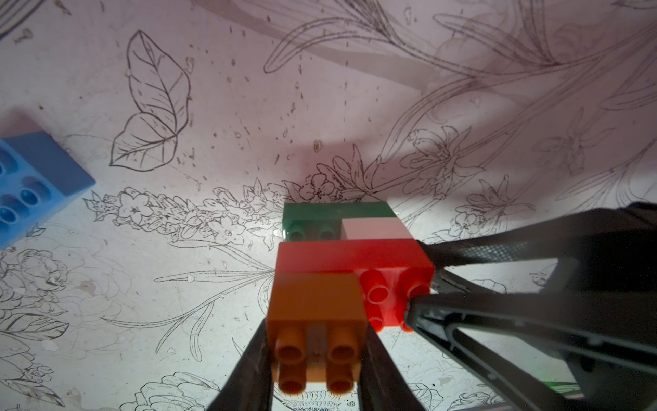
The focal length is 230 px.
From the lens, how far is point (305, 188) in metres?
0.136

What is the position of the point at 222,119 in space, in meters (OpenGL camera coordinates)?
(-0.049, 0.040, -0.119)

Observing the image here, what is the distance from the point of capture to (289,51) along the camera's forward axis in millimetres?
109

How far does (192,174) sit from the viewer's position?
129 mm

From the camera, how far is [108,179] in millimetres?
128

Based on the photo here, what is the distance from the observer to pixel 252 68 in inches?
4.35

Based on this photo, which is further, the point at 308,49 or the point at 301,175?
the point at 301,175

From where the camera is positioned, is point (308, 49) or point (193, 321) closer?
point (308, 49)

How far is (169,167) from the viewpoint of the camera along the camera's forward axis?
12.7 centimetres

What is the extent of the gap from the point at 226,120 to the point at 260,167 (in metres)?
0.028

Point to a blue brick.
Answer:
(36, 185)

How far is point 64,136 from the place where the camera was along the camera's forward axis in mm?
118

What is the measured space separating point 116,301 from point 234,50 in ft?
0.579

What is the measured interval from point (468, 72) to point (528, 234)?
0.078 m

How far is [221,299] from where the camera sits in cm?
16.7

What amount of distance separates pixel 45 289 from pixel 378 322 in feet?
0.712

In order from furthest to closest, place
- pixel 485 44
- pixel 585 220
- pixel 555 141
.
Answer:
pixel 555 141
pixel 485 44
pixel 585 220

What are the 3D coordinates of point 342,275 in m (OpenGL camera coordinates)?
(0.009, -0.026, -0.086)
